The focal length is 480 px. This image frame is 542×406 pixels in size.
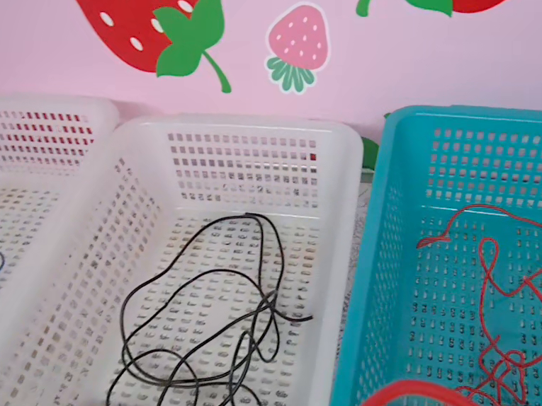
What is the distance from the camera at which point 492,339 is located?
41.3cm

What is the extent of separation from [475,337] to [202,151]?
0.333m

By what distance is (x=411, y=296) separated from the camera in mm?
457

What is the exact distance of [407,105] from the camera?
1.755 feet

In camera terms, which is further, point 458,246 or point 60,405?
point 458,246

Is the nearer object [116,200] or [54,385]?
[54,385]

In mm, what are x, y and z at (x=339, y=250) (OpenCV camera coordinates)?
(56, 37, 382)

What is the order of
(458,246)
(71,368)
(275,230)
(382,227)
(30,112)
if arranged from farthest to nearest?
(30,112), (275,230), (458,246), (71,368), (382,227)

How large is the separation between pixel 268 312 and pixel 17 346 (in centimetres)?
21.4

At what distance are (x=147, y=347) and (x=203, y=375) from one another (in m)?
0.066

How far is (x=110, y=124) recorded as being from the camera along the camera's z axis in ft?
1.775

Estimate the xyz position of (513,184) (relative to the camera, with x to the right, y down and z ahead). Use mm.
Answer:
(255, -17, 483)

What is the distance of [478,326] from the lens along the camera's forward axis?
1.392 feet

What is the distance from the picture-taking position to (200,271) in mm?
514

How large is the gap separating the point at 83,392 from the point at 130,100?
0.342 meters

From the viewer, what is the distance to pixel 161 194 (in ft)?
1.852

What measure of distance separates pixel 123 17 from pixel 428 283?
0.422 metres

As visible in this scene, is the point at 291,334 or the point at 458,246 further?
the point at 458,246

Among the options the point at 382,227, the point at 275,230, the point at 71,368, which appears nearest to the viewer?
the point at 382,227

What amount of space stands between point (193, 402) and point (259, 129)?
0.257 metres

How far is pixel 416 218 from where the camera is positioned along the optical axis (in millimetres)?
517

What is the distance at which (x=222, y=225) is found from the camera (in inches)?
21.79

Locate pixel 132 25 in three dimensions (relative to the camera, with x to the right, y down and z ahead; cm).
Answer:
(-14.9, -17.8, 55.9)
